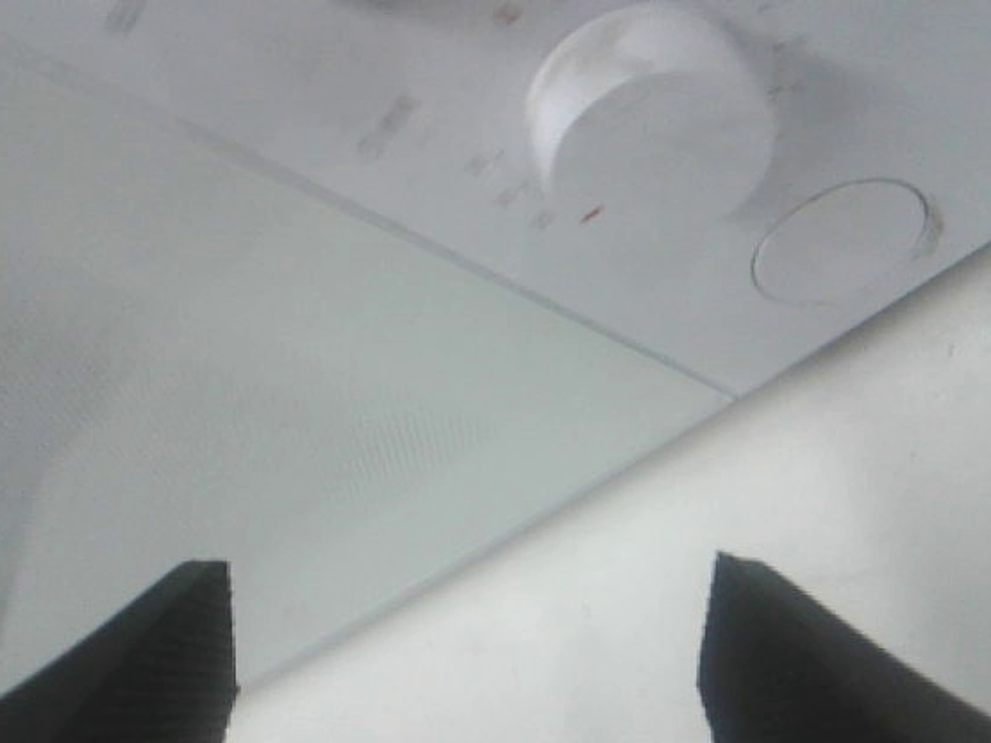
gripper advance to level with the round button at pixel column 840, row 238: 0.078 metres
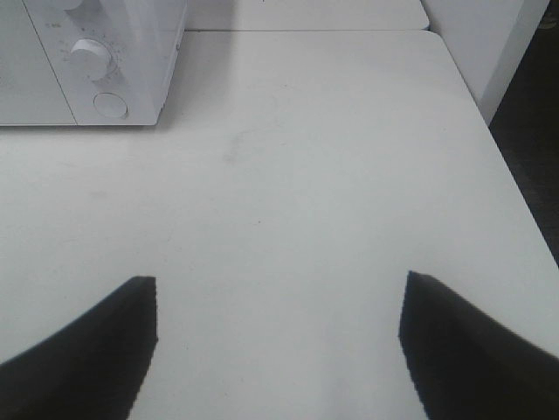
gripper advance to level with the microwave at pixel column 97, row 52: 0.351 metres
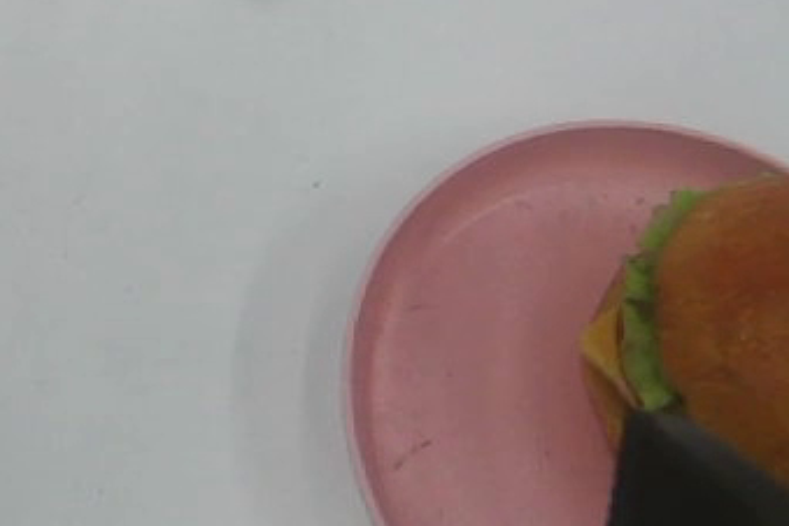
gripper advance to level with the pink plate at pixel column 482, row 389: 0.251 metres
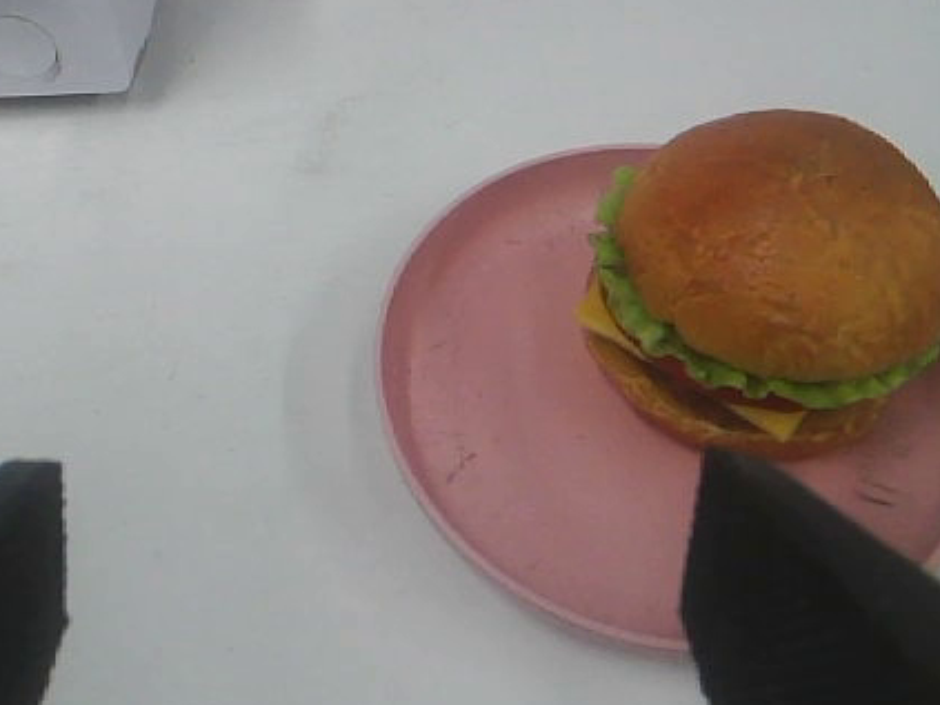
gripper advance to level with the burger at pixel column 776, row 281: 0.206 metres
